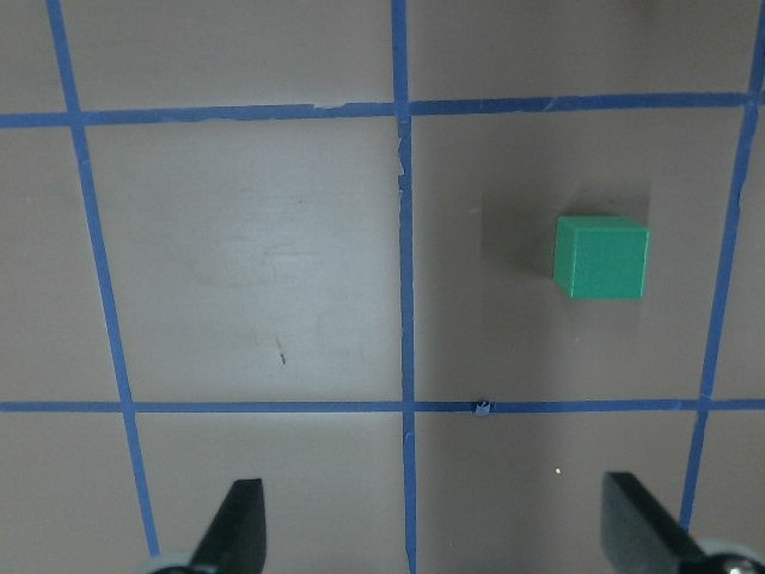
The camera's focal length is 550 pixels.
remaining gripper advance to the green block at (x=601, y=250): 21.6 centimeters
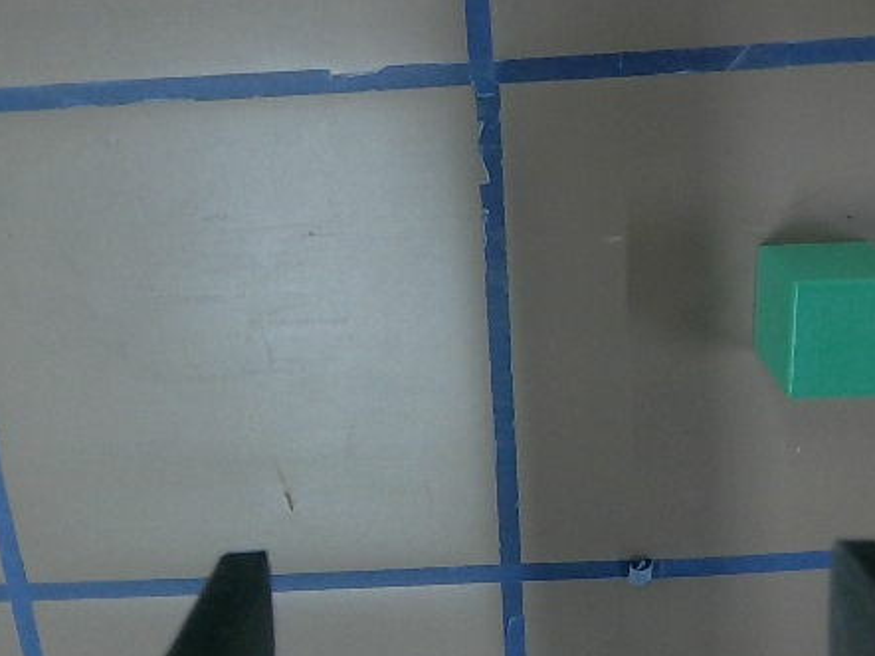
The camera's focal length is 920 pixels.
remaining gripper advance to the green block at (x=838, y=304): 19.2 centimeters
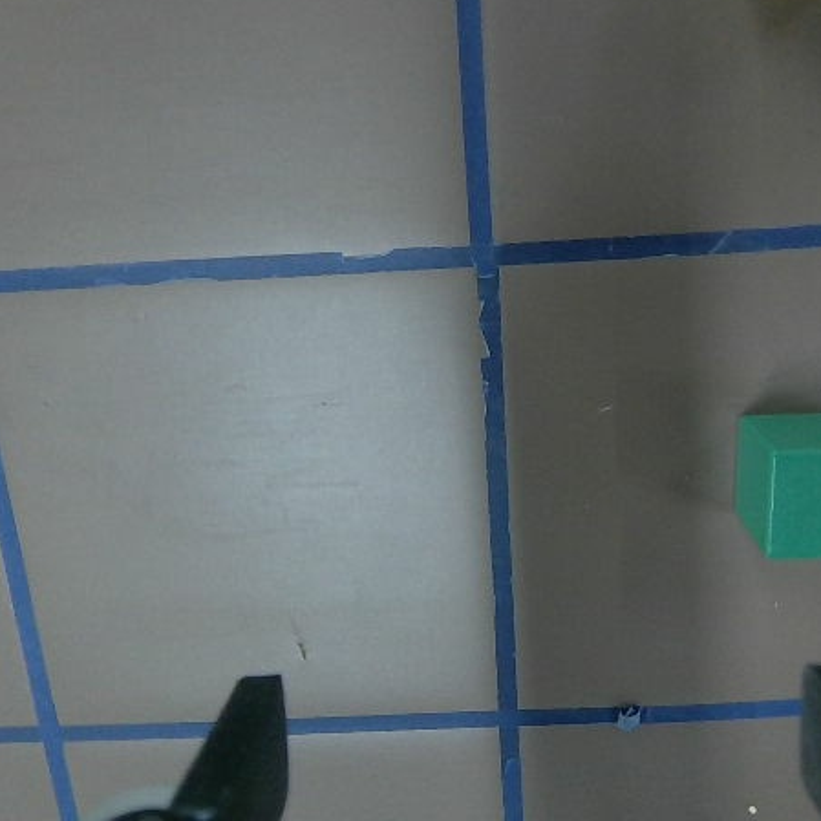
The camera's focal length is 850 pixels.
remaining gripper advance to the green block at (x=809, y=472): 18.9 centimeters
